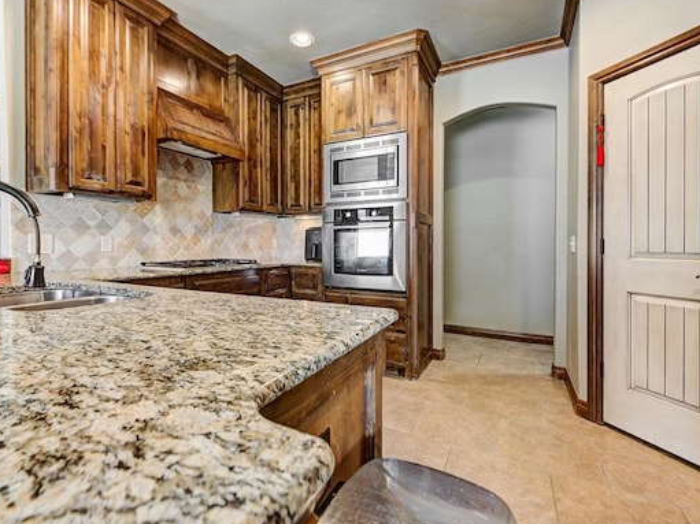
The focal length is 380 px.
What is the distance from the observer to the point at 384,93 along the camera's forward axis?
3.04 metres

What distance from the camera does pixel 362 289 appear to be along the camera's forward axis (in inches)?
124

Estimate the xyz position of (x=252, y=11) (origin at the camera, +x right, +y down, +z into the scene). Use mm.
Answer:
(-689, -1766, 2572)

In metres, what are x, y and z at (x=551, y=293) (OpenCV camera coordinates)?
(2.14, 0.33, 4.13)

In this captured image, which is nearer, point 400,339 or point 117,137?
point 117,137

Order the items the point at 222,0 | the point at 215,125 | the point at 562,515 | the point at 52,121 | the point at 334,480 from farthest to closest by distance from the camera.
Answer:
the point at 215,125
the point at 222,0
the point at 52,121
the point at 562,515
the point at 334,480

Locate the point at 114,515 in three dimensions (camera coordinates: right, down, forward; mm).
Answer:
(-162, 174, 253)

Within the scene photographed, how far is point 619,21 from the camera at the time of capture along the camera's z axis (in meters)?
2.20

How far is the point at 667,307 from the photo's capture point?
6.53 ft

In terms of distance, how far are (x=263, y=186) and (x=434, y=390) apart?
235 cm

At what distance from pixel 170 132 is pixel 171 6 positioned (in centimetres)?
83

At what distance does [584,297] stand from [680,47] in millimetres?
1396

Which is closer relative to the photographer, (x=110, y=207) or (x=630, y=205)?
(x=630, y=205)

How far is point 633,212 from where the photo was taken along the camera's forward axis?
213 cm

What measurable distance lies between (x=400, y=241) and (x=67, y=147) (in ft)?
7.41

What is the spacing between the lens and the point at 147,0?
2.36 metres

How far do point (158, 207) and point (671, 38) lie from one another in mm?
3413

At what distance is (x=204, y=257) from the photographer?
341 cm

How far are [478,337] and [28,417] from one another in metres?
4.51

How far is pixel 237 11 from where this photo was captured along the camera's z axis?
257 cm

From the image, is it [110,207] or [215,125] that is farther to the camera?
[215,125]

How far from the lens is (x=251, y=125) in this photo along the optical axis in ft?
11.3

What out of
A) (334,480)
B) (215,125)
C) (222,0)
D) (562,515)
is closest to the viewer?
(334,480)
